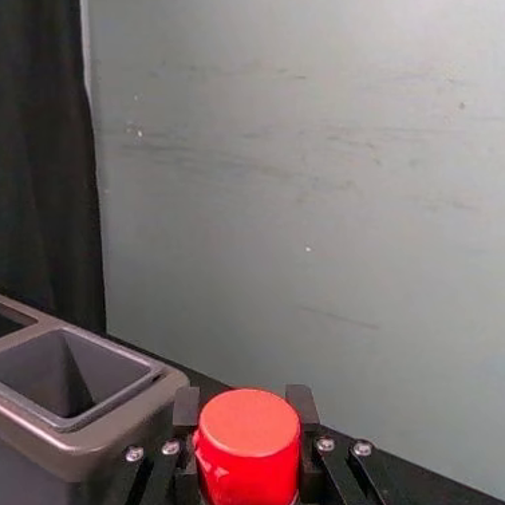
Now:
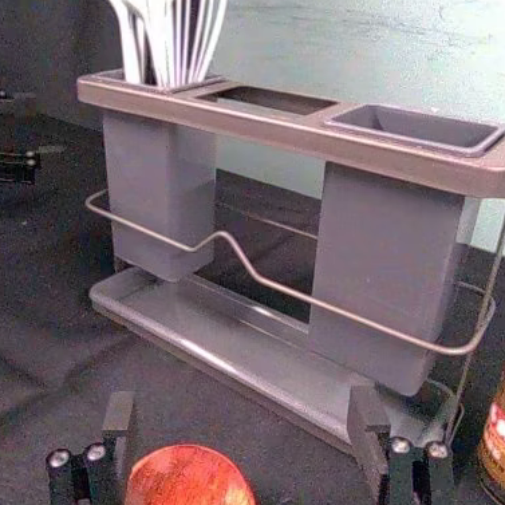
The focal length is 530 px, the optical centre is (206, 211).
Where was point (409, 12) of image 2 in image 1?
[276, 158]
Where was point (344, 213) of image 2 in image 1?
[2, 462]
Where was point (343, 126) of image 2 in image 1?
out of view
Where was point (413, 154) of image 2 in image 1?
[14, 423]
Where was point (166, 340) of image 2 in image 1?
out of view
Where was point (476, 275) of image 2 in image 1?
hidden
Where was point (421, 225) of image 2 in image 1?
[51, 491]
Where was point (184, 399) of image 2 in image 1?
out of view
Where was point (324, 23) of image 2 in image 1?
[204, 164]
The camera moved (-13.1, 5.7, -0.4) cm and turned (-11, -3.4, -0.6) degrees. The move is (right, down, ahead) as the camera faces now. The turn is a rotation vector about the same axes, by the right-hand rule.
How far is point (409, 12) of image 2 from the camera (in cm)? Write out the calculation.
Same point in image 1: (276, 158)
Lens distortion: small
Without the rotation = (276, 158) rotated by (11, 3.4, 0.6) degrees = (313, 52)
Shift in x = 313 - 409 = -96 px
Pixels from centre = 313 - 206 = 107 px
Depth = (focal length × move right - pixels from centre × move ahead) / shift = (530 × (-13.1) - 107 × (-0.4)) / (-96) = (-6943 - (-42.8)) / (-96) = -6900.2 / (-96) = 71.9 cm
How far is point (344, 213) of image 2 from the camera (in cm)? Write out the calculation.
Same point in image 1: (2, 462)
Lens distortion: small
Without the rotation = (2, 462) rotated by (11, 3.4, 0.6) degrees = (48, 341)
Shift in x = 48 - 344 = -296 px
Pixels from centre = 48 - 206 = -158 px
Depth = (focal length × move right - pixels from centre × move ahead) / shift = (530 × (-13.1) - (-158) × (-0.4)) / (-296) = (-6943 - 63.2) / (-296) = -7006.2 / (-296) = 23.7 cm
